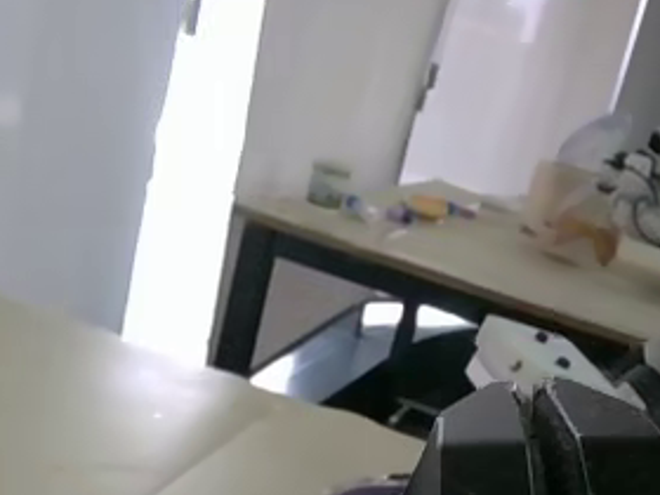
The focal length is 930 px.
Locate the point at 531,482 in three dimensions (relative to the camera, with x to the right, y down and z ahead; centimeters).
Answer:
(1.5, 1.8, 6.9)

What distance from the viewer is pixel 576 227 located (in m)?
1.646

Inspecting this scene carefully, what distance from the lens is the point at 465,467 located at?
2.75 inches

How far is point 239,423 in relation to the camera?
2.264 ft

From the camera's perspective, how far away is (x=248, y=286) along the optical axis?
4.737ft

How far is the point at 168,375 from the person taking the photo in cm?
74.9

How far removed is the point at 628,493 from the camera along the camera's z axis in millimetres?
66

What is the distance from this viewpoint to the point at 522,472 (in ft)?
0.228

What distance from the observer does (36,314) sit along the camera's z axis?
80.8 centimetres

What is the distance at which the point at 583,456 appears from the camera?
70mm
